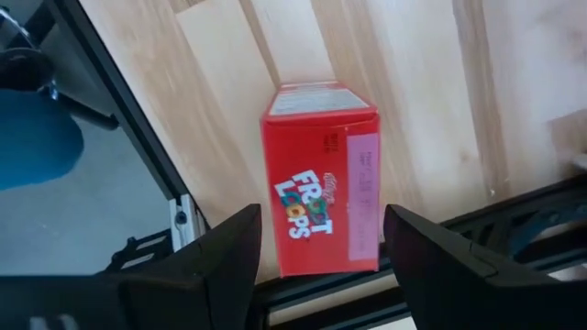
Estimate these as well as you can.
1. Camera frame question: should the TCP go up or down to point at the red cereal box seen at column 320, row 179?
up
